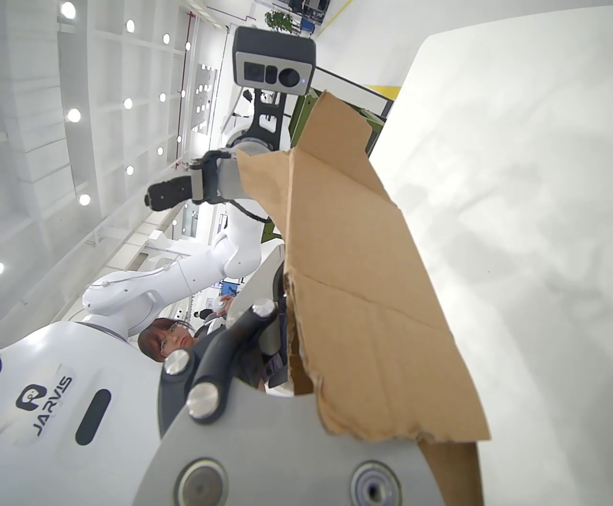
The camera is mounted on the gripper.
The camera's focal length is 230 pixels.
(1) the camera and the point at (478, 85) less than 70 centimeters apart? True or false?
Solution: true
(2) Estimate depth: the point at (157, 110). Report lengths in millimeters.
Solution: roughly 5698 millimeters
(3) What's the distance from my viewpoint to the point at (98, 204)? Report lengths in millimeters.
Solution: roughly 4637 millimeters
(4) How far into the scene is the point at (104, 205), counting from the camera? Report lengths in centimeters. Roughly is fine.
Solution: roughly 480 centimeters
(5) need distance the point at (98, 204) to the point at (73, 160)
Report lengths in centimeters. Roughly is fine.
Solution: roughly 96 centimeters
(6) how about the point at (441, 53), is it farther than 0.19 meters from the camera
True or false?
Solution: true
